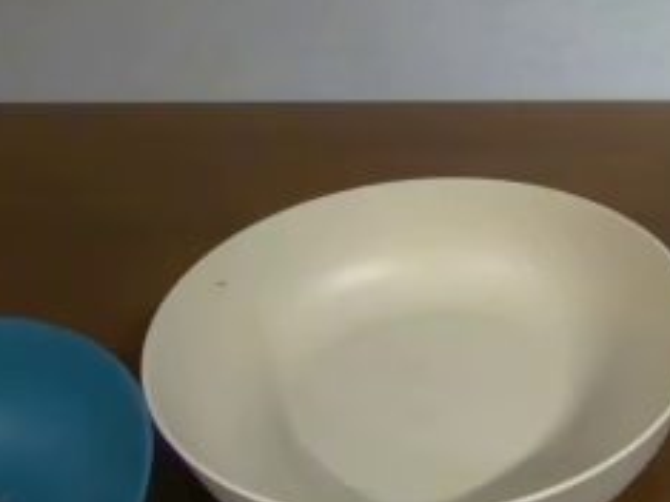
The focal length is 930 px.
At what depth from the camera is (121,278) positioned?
0.49 meters

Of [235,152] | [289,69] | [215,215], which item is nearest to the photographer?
[215,215]

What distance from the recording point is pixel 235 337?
38.4 cm

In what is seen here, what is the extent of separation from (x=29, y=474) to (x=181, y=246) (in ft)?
0.56

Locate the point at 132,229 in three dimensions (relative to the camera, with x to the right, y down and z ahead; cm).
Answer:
(-10.8, -1.2, 53.0)

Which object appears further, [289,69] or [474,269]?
[289,69]

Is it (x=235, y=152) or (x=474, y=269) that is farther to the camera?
(x=235, y=152)

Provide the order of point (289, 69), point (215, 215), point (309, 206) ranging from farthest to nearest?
point (289, 69), point (215, 215), point (309, 206)

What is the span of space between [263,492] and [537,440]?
0.10m

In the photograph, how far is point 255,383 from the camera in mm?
377

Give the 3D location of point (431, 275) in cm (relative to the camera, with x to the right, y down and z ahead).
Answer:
(4.5, 1.1, 42.5)

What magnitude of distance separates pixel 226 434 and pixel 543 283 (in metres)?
0.15

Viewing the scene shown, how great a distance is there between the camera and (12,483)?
1.188ft

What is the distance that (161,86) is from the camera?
0.68 meters

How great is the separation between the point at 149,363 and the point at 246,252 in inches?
3.31

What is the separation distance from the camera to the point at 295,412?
37.5 cm

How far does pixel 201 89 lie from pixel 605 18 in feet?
0.94

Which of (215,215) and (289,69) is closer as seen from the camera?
(215,215)

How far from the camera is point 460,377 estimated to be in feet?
1.24

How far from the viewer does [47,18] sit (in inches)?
26.61

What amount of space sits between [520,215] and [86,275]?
0.736ft

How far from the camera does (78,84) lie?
698 millimetres

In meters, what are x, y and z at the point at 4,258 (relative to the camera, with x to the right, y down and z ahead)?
(-0.171, 0.003, 0.520)
